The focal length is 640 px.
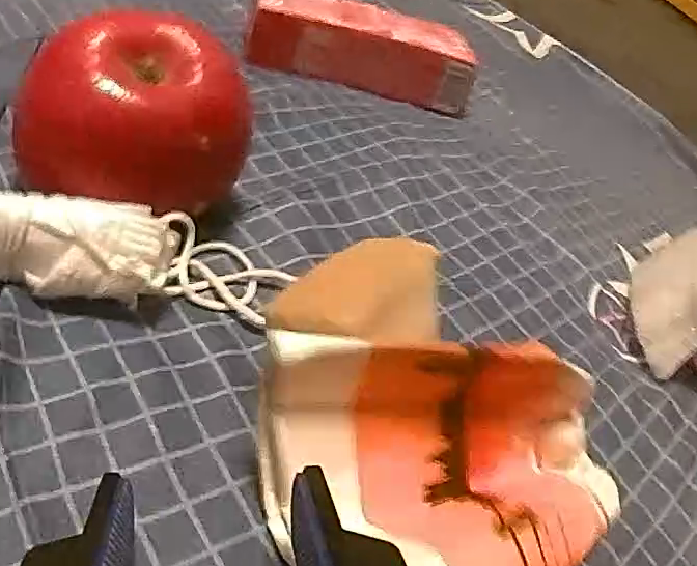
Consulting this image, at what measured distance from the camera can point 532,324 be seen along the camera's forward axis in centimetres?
23.0

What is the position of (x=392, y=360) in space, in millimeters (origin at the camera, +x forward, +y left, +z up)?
(141, -10, -17)

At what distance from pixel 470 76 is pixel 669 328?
6.80 inches

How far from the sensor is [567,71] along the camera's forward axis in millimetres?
509

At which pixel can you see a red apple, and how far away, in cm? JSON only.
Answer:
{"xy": [130, 111], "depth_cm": 16.6}

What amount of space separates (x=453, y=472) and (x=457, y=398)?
17mm

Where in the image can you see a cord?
(31,239)

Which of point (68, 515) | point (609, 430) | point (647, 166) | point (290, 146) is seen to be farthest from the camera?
point (647, 166)

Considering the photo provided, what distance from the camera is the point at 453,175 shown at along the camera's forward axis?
291 millimetres

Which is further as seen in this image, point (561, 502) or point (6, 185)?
point (6, 185)

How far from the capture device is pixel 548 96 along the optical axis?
435mm

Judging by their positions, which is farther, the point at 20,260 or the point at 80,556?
the point at 20,260

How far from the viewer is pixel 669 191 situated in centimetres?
40.2

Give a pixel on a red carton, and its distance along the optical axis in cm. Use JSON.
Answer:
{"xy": [360, 44], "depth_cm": 31.3}

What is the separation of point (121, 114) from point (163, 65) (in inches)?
0.89

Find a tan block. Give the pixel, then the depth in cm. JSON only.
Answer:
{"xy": [365, 282], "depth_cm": 15.7}

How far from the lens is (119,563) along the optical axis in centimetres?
9.7

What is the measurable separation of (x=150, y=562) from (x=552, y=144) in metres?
0.335

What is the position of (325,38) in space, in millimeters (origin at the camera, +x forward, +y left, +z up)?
(308, 8, 124)

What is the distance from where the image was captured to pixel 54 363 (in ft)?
0.464

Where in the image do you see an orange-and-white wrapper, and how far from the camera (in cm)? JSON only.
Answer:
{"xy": [436, 442], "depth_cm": 14.6}

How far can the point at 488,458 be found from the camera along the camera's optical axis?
0.149 metres
